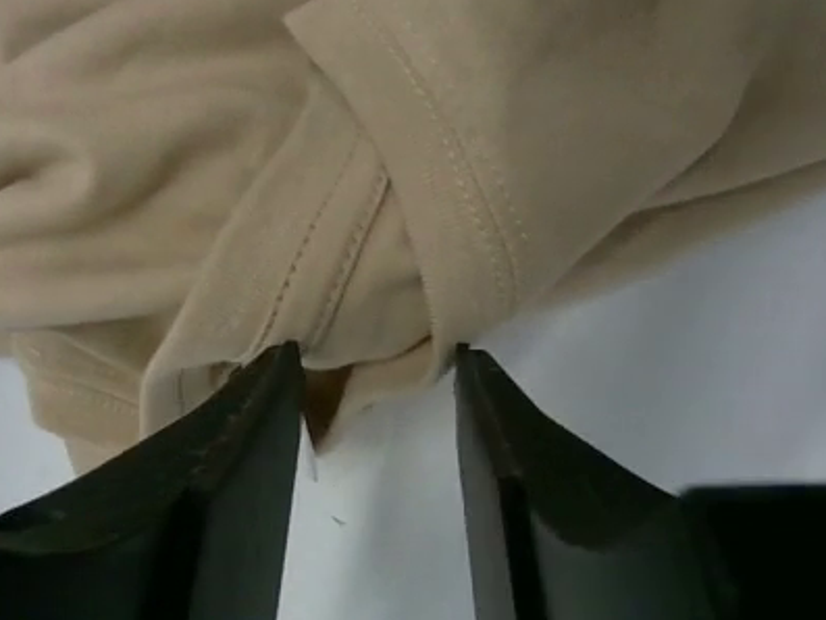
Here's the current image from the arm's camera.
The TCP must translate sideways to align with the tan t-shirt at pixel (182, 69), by 0.037 m to the left.
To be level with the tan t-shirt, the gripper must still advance 0.048 m.
